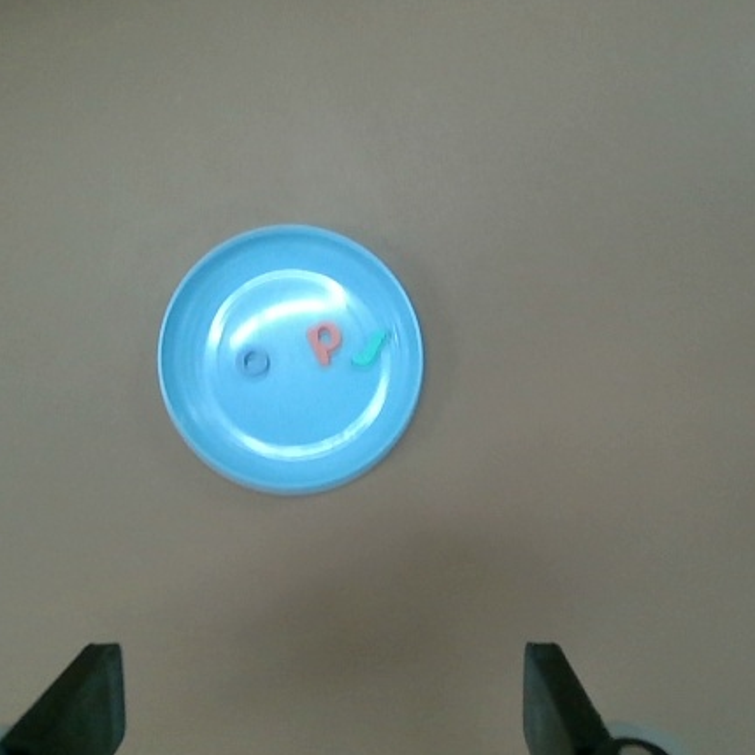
Measured at the fingertips, my distance to the blue plate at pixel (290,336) is 38.5cm.
